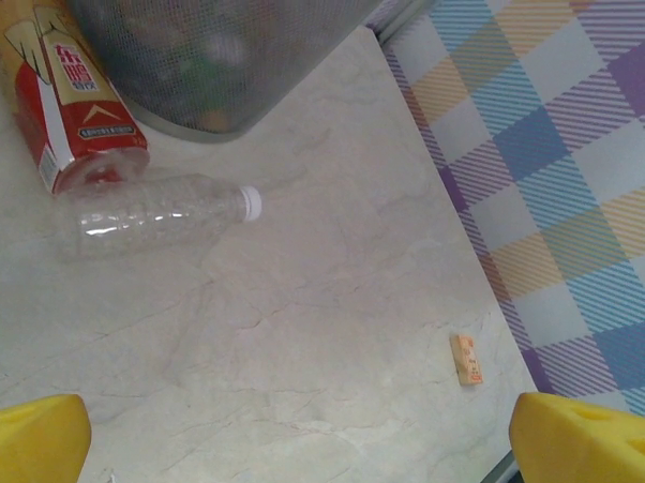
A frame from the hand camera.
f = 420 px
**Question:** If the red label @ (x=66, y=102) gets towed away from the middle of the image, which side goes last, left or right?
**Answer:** right

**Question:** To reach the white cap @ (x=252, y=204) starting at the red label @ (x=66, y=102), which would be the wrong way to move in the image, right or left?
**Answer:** left

